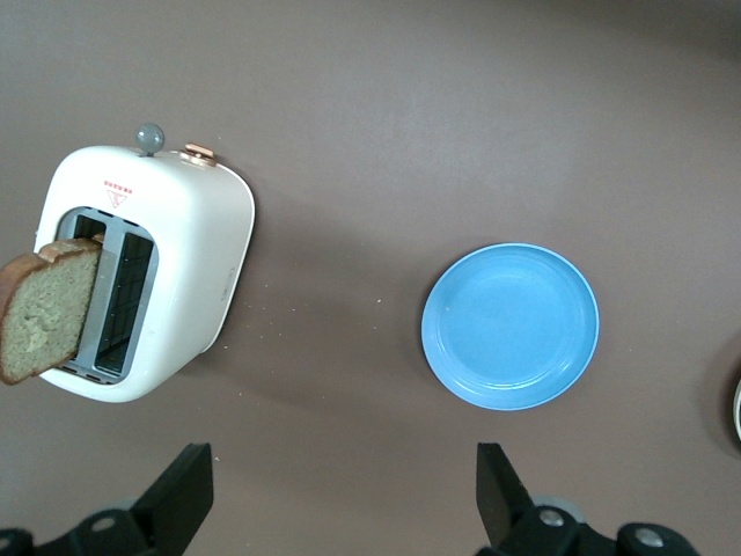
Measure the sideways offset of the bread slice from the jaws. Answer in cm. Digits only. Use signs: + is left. 23.4
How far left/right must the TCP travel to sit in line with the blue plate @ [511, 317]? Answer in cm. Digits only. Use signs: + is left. -17.1
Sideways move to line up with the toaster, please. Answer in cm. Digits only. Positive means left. 15.5
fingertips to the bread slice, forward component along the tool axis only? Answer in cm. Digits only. 16.9
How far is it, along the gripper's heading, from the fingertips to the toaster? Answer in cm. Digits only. 20.7
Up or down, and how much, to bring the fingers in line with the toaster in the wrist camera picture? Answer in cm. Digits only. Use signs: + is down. -10.0
